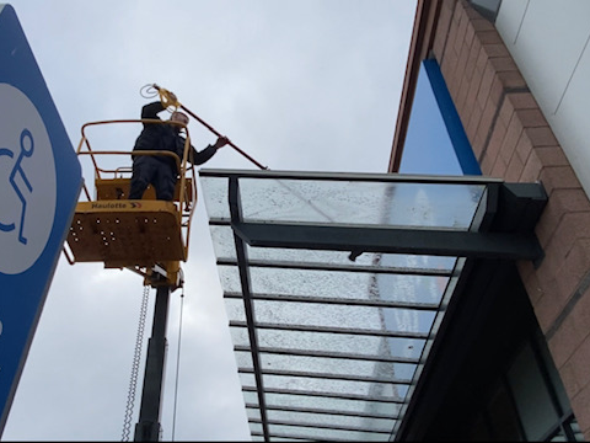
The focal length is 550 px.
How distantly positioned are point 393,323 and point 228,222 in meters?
2.27

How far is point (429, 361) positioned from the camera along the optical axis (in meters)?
6.11

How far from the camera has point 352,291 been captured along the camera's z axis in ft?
17.9

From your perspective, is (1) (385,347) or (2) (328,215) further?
(1) (385,347)

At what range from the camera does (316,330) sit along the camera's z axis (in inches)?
236

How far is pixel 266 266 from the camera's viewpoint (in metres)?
5.15

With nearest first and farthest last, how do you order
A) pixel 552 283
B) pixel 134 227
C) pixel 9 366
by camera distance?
1. pixel 9 366
2. pixel 552 283
3. pixel 134 227

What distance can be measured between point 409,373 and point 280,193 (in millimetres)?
3237

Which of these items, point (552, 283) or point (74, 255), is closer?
point (552, 283)

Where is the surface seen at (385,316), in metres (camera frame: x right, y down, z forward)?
(0.93, 0.99, 5.75)

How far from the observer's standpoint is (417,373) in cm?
641

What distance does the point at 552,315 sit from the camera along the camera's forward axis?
3991 millimetres

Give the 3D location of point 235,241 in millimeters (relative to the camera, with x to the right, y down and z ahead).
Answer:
(-522, 178, 4770)

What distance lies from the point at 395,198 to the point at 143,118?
13.1 feet

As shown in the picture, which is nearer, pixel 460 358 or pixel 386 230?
pixel 386 230

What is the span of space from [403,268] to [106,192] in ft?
13.9

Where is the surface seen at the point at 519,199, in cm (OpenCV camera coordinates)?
(161, -15, 406)

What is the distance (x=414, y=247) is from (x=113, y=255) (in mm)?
3610

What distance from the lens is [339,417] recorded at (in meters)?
7.71

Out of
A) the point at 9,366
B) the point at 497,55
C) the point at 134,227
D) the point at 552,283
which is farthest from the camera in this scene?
the point at 134,227

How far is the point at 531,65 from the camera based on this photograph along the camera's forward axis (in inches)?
187

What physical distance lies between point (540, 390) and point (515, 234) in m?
2.23

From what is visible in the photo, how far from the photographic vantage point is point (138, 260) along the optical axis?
6303mm
